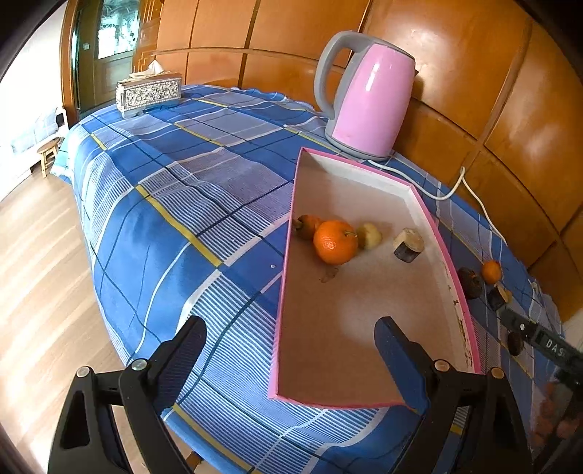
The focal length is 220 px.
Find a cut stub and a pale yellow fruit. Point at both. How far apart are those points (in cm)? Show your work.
Cut stub: pixel (409, 244), depth: about 21.1 cm
Pale yellow fruit: pixel (369, 236), depth: about 20.2 cm
Offset across the image: about 5.1 cm
Depth offset = 21.1 - 20.2 = 0.9 cm
Total distance = sqrt(offset across the image^2 + depth offset^2) = sqrt(5.1^2 + 0.9^2) = 5.2 cm
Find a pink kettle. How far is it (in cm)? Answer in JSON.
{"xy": [368, 98], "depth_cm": 29.8}
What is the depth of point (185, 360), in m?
0.080
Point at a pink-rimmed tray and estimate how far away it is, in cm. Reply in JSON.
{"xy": [364, 310], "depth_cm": 17.6}
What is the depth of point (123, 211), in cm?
19.7
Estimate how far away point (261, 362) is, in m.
0.145
